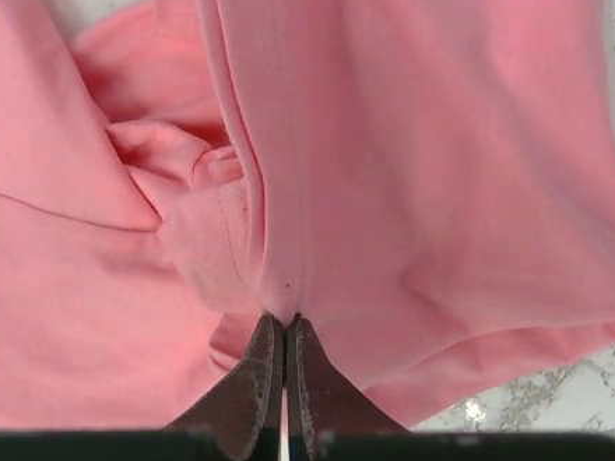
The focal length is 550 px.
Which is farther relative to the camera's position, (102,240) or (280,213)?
(102,240)

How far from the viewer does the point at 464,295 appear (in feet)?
0.626

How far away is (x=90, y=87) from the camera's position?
21.4 cm

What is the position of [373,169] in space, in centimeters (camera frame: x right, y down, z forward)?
(2.3, -2.1, 19.0)

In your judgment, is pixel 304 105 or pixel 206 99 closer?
pixel 304 105

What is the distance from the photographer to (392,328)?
0.623ft

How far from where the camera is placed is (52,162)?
0.674ft

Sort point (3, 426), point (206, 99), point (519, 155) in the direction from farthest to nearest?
point (3, 426)
point (206, 99)
point (519, 155)

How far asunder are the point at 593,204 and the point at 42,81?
200 millimetres

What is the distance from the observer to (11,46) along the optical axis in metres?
0.203

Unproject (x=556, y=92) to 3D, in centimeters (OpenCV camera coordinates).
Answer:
(8.1, -4.4, 18.0)

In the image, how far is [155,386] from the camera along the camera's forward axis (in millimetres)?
225

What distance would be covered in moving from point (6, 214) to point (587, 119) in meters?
0.216

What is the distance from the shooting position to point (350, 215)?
18.5cm

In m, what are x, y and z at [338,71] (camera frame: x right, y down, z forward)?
(0.010, -0.053, 0.186)

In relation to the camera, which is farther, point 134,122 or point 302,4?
point 134,122

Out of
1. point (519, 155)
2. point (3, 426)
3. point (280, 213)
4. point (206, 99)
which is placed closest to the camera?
point (280, 213)

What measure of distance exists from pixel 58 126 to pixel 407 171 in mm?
130

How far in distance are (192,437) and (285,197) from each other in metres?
0.131

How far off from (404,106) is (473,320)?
7.8cm

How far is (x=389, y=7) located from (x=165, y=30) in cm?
8.4

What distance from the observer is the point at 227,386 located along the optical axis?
9.5cm

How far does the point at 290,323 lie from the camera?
0.149 m
